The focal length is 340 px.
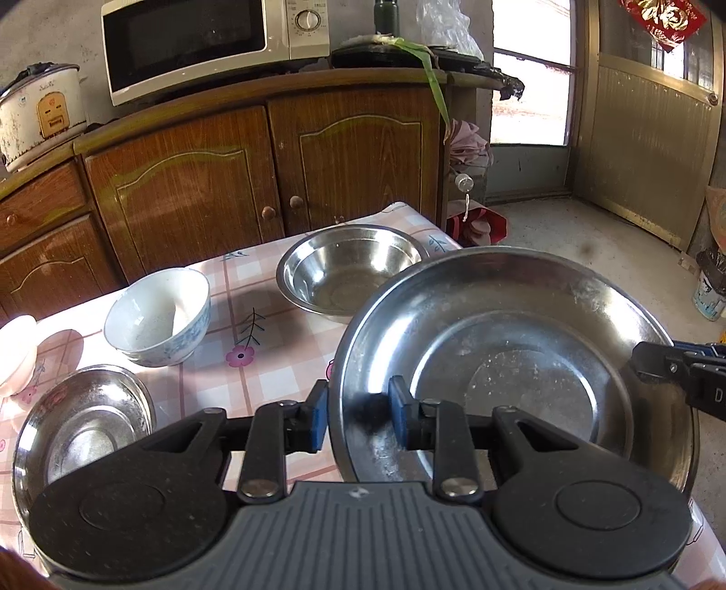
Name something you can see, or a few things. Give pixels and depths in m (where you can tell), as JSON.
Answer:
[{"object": "large steel basin", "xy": [512, 363], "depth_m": 0.180}, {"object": "small steel plate", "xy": [81, 427], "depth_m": 0.250}, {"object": "microwave", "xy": [213, 41], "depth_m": 0.447}, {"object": "pale bowl", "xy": [16, 349]}, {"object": "pink checked tablecloth", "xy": [254, 327], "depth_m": 0.368}, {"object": "rice cooker", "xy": [41, 113]}]

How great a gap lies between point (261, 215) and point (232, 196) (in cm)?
7.4

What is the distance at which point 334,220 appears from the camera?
0.711 metres

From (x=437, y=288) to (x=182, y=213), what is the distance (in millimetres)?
569

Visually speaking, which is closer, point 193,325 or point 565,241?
point 193,325

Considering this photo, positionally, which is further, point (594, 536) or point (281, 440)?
point (281, 440)

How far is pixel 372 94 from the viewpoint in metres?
0.567

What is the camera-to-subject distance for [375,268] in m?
0.412

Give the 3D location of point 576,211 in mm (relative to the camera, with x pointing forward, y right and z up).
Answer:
(1607, 1238, 567)

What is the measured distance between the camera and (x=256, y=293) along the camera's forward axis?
41.2cm

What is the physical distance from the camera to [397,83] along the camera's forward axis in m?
0.566

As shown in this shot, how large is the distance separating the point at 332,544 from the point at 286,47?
2.414ft

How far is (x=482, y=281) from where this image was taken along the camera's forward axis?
20.3 centimetres

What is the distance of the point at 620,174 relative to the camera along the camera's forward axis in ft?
4.683

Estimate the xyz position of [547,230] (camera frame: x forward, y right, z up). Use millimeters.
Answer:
(1429, 903, 384)

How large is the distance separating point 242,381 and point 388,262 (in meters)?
0.219

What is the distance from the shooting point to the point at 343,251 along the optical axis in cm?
41.6

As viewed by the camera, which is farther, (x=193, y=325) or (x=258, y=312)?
(x=258, y=312)
